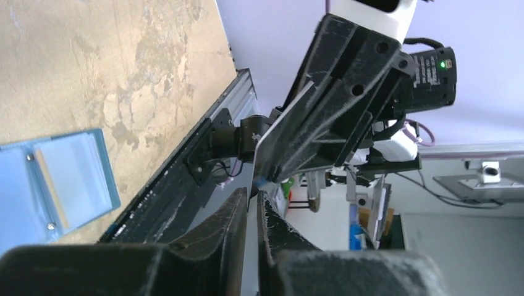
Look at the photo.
How far is the card at (281,132) from my fingertips? Reply in plain English.
Distance is 4.1 cm.
